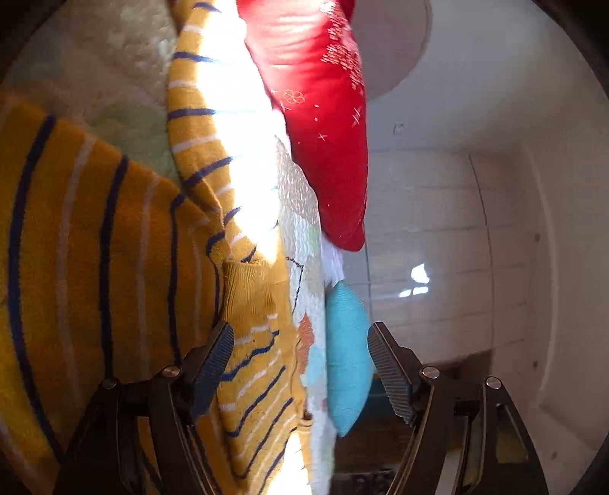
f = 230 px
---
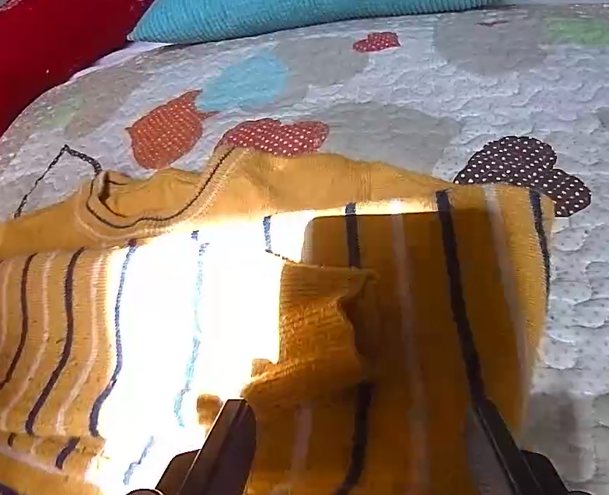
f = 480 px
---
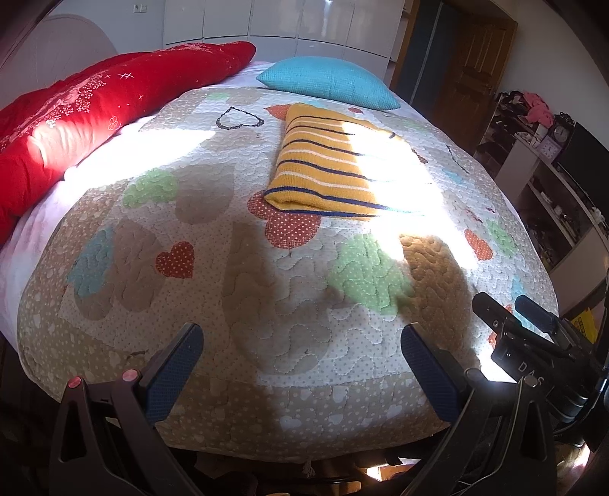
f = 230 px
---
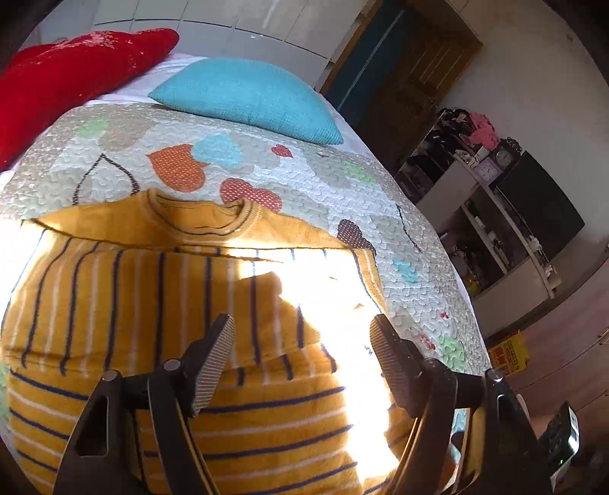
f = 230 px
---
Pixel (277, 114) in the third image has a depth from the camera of 18.4 inches.
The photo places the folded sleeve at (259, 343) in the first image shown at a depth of 6.6 inches.
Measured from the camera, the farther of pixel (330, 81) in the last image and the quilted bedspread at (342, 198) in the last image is pixel (330, 81) in the last image.
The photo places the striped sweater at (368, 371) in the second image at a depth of 6.3 inches.
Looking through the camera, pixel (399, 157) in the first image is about 77.9 inches away.
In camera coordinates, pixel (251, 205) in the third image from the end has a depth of 9.9 inches.
